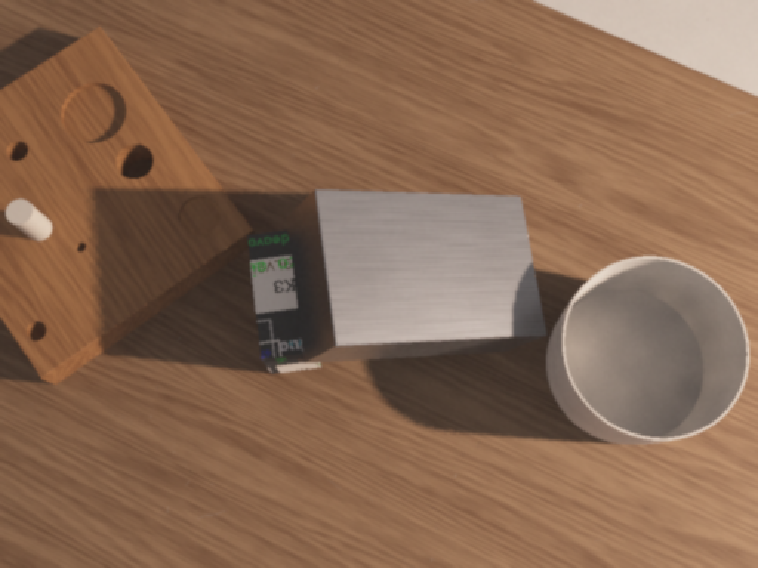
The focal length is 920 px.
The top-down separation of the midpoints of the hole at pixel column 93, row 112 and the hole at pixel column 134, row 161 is 46 millimeters.
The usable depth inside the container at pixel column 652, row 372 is 67 millimeters.
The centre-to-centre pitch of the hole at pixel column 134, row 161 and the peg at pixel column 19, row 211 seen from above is 75 millimeters.
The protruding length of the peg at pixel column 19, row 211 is 34 millimeters.
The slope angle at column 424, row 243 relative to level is 26°.
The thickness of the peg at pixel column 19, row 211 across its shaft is 16 millimeters.
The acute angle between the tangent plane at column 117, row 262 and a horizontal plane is 0°.
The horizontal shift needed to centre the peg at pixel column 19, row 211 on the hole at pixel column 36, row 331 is 68 millimeters.
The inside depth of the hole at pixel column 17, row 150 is 14 millimeters.
